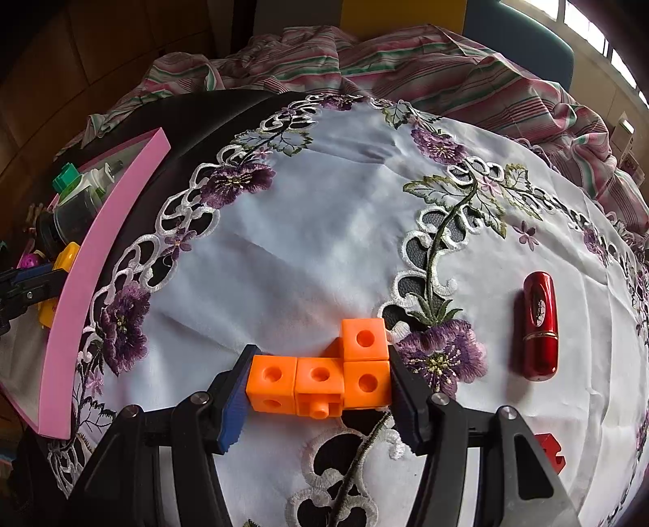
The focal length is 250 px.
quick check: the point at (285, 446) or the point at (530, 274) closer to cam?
The point at (285, 446).
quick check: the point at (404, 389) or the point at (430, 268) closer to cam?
The point at (404, 389).
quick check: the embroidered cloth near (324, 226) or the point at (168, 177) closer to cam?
The embroidered cloth near (324, 226).
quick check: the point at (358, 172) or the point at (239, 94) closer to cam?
The point at (358, 172).
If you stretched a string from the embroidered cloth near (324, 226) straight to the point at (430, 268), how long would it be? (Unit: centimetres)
7.2cm.
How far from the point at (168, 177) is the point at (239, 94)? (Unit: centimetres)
23.9cm.
